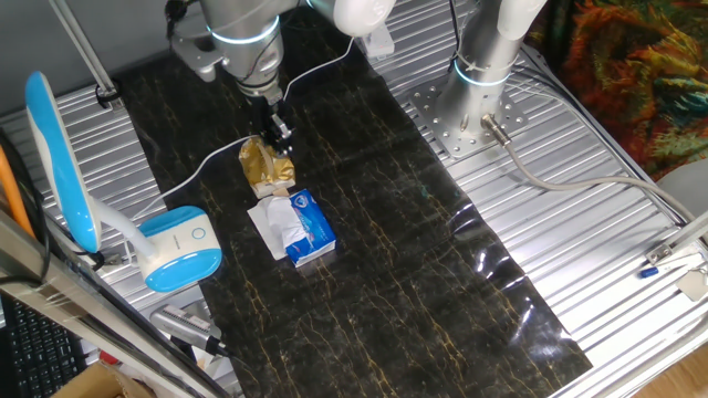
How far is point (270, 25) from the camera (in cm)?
69.7
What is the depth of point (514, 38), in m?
0.984
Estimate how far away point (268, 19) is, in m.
0.684
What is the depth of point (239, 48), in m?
0.710
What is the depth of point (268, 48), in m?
0.721
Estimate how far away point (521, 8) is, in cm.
90.2
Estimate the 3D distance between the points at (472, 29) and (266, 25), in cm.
48.8
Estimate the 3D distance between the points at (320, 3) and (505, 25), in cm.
44.4
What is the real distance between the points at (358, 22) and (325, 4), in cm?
4.7
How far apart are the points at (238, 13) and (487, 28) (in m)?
0.524
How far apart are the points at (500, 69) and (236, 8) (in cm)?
61.2
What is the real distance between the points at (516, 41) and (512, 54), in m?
0.038
